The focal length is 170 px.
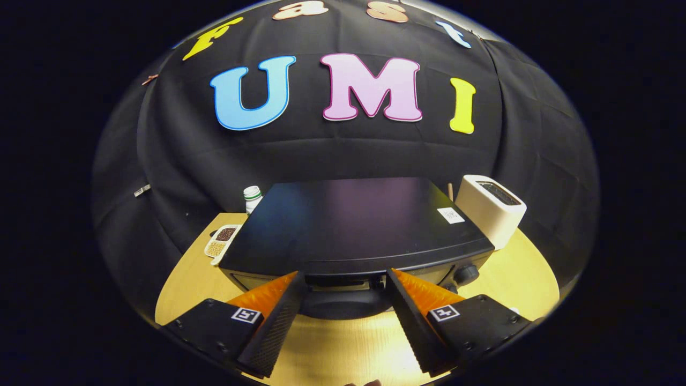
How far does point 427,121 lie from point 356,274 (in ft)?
2.151

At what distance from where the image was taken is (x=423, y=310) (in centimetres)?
7.1

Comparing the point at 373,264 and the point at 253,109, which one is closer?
the point at 373,264

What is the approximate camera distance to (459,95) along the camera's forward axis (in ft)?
1.599

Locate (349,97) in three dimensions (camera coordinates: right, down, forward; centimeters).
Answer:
(0.6, -37.7, 48.9)

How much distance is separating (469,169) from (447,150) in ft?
0.632

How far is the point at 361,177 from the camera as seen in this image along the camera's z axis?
0.654 meters

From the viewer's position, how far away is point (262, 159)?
568 mm

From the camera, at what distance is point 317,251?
16.9 centimetres

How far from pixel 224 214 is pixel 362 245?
786 mm

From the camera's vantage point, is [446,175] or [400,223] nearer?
[400,223]

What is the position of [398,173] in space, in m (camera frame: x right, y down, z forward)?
(0.200, -0.101, 0.662)

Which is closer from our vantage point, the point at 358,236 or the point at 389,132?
the point at 358,236

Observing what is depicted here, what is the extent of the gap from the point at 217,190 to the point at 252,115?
39.4 cm

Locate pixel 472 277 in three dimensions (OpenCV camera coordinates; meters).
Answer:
(0.151, 0.114, 0.143)

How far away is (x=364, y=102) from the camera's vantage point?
0.501m

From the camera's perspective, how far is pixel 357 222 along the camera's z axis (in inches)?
8.42

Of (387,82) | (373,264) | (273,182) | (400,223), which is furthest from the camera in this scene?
(273,182)

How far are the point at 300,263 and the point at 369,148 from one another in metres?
0.535

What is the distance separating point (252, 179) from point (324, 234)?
55.0 cm

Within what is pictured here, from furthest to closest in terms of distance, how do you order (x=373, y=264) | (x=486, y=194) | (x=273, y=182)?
(x=273, y=182)
(x=486, y=194)
(x=373, y=264)

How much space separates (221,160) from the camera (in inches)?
21.08

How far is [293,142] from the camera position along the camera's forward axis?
554 mm
